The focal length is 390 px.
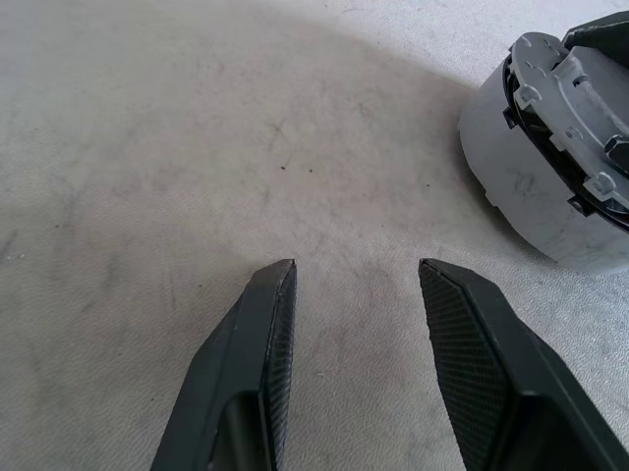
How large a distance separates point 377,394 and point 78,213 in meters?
0.088

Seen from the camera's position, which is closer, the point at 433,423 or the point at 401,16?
the point at 433,423

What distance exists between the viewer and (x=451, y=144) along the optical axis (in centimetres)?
15.3

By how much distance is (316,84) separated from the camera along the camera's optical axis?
0.147m

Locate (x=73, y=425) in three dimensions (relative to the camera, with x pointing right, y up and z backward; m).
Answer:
(-0.048, -0.038, -0.076)

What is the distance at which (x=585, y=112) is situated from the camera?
0.121 meters

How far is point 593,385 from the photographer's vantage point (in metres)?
0.124

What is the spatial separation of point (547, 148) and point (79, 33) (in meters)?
0.152

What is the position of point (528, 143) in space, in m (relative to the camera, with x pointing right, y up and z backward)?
(0.066, 0.029, -0.118)

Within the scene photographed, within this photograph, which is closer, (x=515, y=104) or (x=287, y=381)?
(x=287, y=381)

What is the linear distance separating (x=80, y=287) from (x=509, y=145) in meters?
0.129

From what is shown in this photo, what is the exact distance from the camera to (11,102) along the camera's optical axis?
0.346 ft

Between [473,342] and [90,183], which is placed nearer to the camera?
[473,342]

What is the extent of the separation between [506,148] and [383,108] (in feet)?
0.163

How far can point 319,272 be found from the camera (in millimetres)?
111

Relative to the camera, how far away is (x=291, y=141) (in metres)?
0.129

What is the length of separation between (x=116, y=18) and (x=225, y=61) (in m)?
0.039

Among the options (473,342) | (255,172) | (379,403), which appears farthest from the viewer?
(255,172)

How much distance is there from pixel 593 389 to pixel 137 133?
0.164 meters

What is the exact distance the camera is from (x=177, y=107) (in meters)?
0.122

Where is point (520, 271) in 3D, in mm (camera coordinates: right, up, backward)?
(75, -13, -140)

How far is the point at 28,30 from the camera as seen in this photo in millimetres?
117

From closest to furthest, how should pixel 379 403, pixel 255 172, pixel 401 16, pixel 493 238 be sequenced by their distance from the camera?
pixel 379 403 < pixel 255 172 < pixel 493 238 < pixel 401 16
